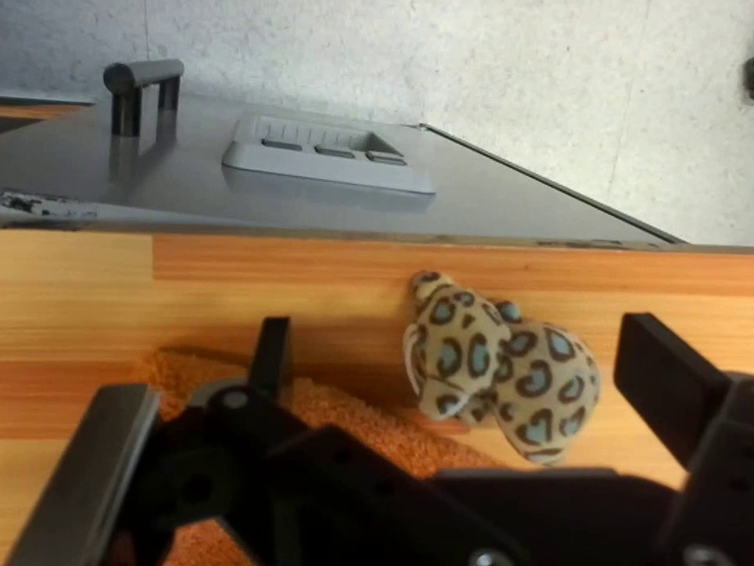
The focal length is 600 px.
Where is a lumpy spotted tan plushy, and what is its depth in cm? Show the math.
Position in the image: (514, 373)
Endpoints: (404, 333), (592, 412)
Apparent size = sqrt((592 - 404)**2 + (412 - 333)**2) = 204 px
True size ~ 6.3 cm
Depth = focal length * true size / apparent size = 600 * 6.3 / 204 = 18.5 cm
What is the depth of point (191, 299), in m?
0.200
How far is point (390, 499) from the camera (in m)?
0.081
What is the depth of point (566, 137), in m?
0.820
